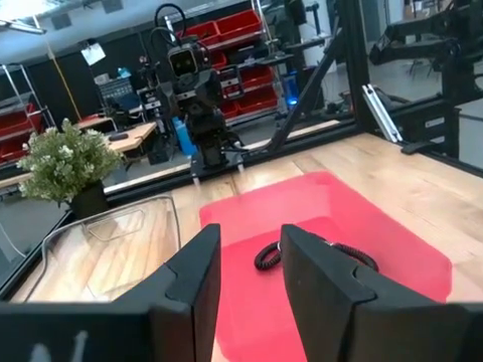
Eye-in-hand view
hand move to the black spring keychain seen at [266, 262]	Right: 0.043 meters, down: 0.177 meters and forward: 0.254 meters
